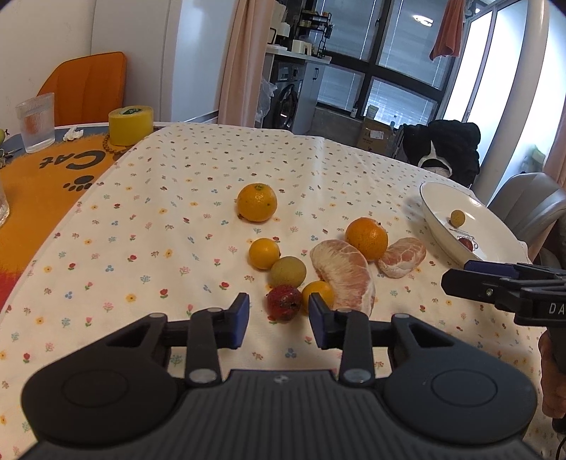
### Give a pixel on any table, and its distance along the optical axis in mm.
177,212, 233mm

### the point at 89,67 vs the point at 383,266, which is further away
the point at 89,67

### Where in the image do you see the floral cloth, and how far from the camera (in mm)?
198,198, 273mm

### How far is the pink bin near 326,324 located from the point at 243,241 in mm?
can't see any pink bin

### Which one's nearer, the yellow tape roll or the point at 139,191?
the point at 139,191

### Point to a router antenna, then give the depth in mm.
not in view

